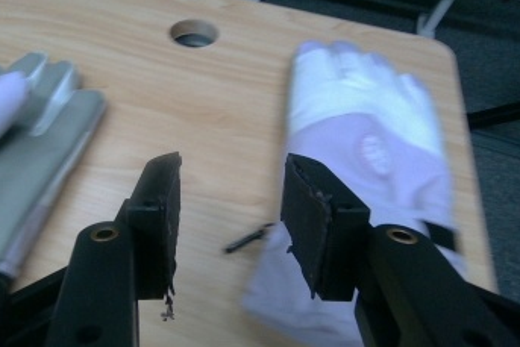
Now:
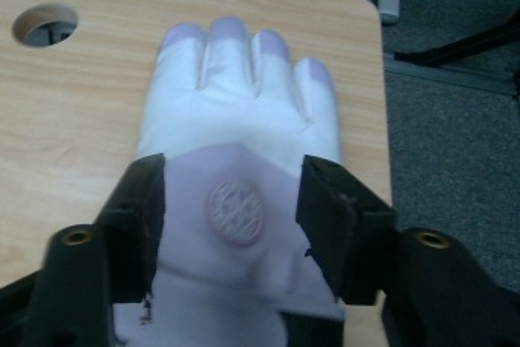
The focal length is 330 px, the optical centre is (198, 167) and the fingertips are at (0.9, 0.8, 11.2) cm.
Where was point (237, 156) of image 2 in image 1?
[373, 122]
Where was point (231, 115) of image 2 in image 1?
[366, 97]
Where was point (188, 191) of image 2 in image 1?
[342, 137]
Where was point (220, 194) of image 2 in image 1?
[364, 142]
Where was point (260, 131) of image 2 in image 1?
[385, 110]
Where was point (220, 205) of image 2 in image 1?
[365, 149]
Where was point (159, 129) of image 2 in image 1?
[313, 101]
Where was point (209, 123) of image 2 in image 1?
[351, 99]
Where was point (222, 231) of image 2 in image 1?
[368, 164]
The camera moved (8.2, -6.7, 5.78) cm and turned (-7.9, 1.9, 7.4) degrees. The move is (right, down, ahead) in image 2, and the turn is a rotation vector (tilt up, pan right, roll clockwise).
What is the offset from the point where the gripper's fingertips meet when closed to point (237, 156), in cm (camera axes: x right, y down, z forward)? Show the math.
In image 1: (373, 122)
Lens distortion: small
Without the rotation = (373, 122) rotated by (7.9, -1.9, -7.4) degrees = (355, 54)
Parallax in x = 355 - 237 = 118 px
Pixels from centre = 355 - 198 = 157 px
Depth = (focal length · move right - pixels from centre · move ahead) / parallax = (330 · 8.2 - 157 · 5.78) / 118 = (2706 - 907.46) / 118 = 1798.54 / 118 = 15.2 cm
Right of the camera = (x - centre x) · depth / focal length = (237 - 198) · 15.2 / 330 = 1.8 cm
Down from the camera = (y - centre y) · depth / focal length = (156 - 167) · 15.2 / 330 = -0.5 cm
Offset = (right, down, depth) - fingertips = (1.8, -0.5, 15.2) - (0.9, 0.8, 11.2) = (0.9, -1.3, 4.0) cm
Would closing now pinch that exact spot? no
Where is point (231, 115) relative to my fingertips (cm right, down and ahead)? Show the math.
In image 1: (366, 97)
Lens distortion: small
Without the rotation = (366, 97) rotated by (7.9, -1.9, -7.4) degrees = (346, 28)
Parallax in x = 346 - 231 = 115 px
Pixels from centre = 346 - 198 = 148 px
Depth = (focal length · move right - pixels from centre · move ahead) / parallax = (330 · 8.2 - 148 · 5.78) / 115 = (2706 - 855.44) / 115 = 1850.56 / 115 = 16.1 cm
Right of the camera = (x - centre x) · depth / focal length = (231 - 198) · 16.1 / 330 = 1.6 cm
Down from the camera = (y - centre y) · depth / focal length = (115 - 167) · 16.1 / 330 = -2.5 cm
Offset = (right, down, depth) - fingertips = (1.6, -2.5, 16.1) - (0.9, 0.8, 11.2) = (0.7, -3.3, 4.9) cm
Would closing now pinch that exact spot? no
